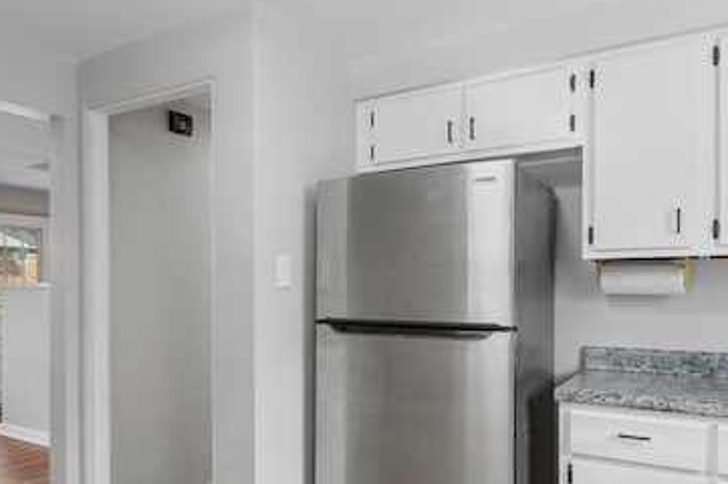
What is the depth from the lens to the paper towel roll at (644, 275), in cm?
226.6
